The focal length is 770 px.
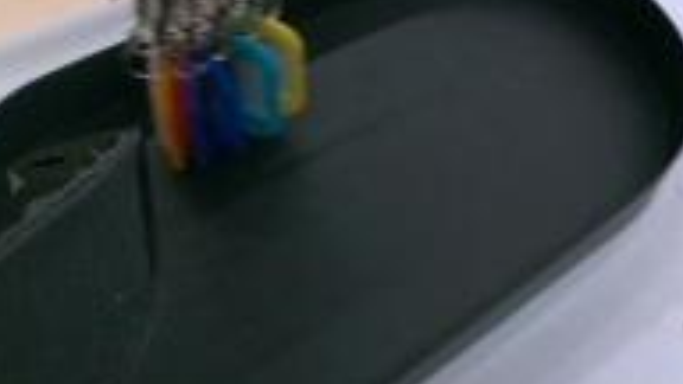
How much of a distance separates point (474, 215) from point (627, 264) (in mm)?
60

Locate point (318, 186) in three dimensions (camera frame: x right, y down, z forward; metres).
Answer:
(-0.008, -0.002, 0.290)

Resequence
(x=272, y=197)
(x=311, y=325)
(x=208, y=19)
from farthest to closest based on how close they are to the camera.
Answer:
(x=272, y=197), (x=311, y=325), (x=208, y=19)

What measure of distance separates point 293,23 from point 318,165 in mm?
69

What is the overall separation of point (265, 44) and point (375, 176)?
6.7cm

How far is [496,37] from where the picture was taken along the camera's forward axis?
332 mm

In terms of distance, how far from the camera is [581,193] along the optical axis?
0.291m

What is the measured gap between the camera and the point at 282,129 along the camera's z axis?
30.2 centimetres

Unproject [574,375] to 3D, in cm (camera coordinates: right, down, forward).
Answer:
(7.8, 6.1, 25.7)

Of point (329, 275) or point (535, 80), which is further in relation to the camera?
point (535, 80)

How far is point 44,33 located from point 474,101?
177 mm

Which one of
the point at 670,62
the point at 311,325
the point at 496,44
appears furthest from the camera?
the point at 496,44

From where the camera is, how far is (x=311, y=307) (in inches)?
10.48

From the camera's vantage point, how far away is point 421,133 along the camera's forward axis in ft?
0.998

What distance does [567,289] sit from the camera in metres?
0.273

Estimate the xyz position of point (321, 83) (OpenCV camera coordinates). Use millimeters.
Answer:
(-7, -44, 315)

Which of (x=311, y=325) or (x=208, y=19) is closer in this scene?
(x=208, y=19)

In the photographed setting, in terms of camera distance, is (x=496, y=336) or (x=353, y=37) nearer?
(x=496, y=336)

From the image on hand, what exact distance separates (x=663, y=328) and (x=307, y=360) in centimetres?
12.4

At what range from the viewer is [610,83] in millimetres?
320

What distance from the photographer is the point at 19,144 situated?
0.917 ft

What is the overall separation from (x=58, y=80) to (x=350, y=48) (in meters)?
0.113

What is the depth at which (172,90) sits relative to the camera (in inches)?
10.11
